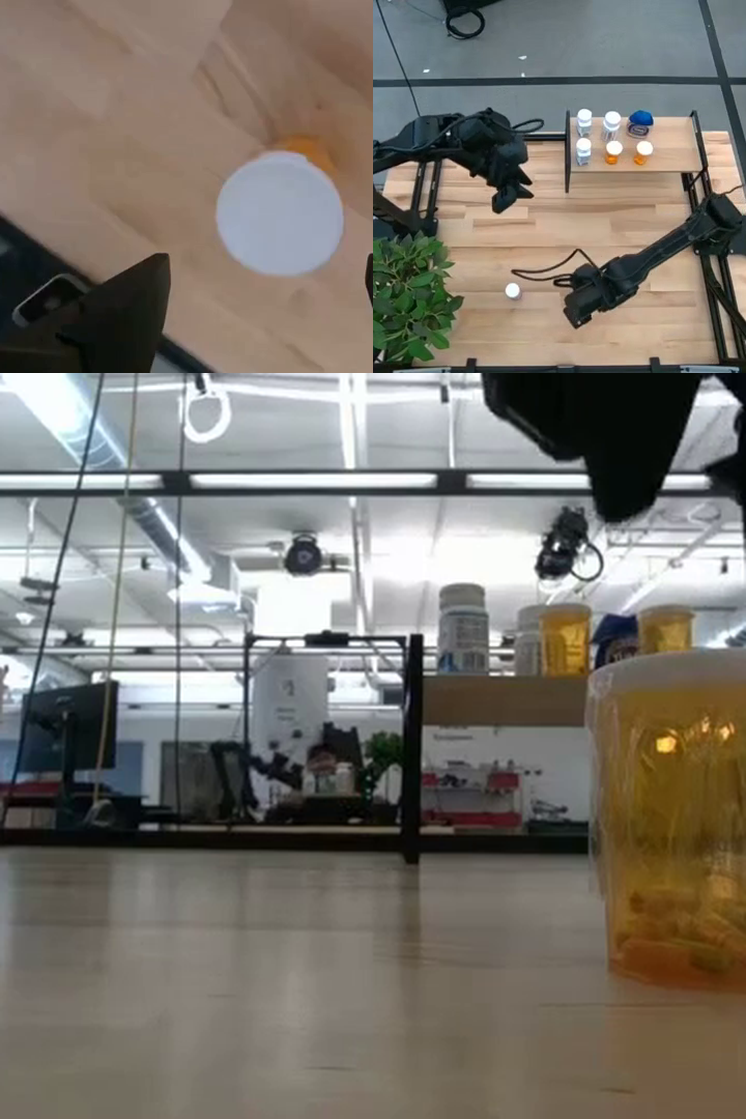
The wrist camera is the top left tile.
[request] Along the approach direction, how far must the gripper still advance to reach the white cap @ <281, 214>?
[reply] ~2.1 centimetres
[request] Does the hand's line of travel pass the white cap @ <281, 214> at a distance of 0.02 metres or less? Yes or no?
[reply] yes
